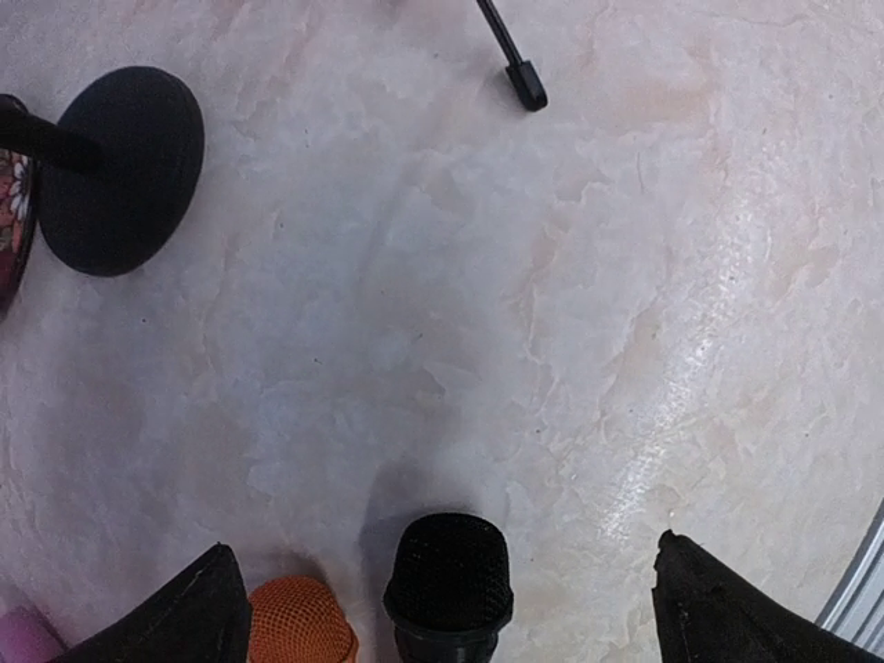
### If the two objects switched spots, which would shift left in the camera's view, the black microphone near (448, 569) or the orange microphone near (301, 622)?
the black microphone

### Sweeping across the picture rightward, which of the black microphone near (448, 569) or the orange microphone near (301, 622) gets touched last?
the black microphone

